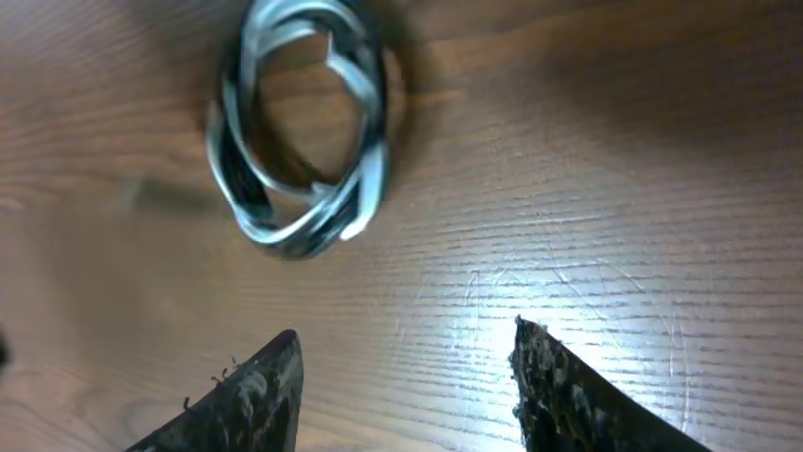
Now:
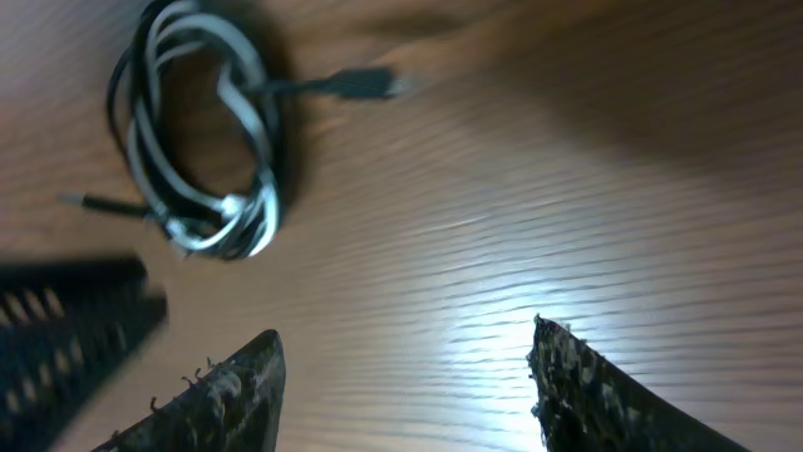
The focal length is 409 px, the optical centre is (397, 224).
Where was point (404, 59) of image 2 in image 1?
[549, 30]
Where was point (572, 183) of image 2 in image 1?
[734, 188]
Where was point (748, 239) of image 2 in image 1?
out of view
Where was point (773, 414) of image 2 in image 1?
out of view
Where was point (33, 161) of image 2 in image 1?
[111, 105]
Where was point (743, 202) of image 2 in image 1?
out of view
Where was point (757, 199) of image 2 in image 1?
out of view
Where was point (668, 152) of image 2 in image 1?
out of view
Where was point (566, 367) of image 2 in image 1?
on the gripper
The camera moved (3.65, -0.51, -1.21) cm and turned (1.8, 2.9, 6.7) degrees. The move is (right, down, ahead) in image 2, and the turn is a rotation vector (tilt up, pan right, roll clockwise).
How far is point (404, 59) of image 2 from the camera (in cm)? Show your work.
Match in image 1: (549, 30)
Lens distortion: small
With the camera's turn undone = (549, 30) rotated by (-1.8, -2.9, -6.7) degrees = (502, 34)
Shift in x = 502 - 404 = 98 px
Pixels from centre = 502 - 397 = 105 px
Depth = (focal length * move right - pixels from centre * move ahead) / shift = (409 * 3.65 - 105 * (-1.21)) / 98 = (1492.85 - (-127.05)) / 98 = 1619.9 / 98 = 16.5 cm
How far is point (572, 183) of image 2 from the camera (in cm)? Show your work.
Match in image 1: (734, 188)
Lens distortion: small
With the camera's turn undone = (734, 188) rotated by (-1.8, -2.9, -6.7) degrees = (694, 166)
Shift in x = 694 - 572 = 122 px
Pixels from centre = 694 - 397 = 297 px
Depth = (focal length * move right - pixels from centre * move ahead) / shift = (409 * 3.65 - 297 * (-1.21)) / 122 = (1492.85 - (-359.37)) / 122 = 1852.22 / 122 = 15.2 cm
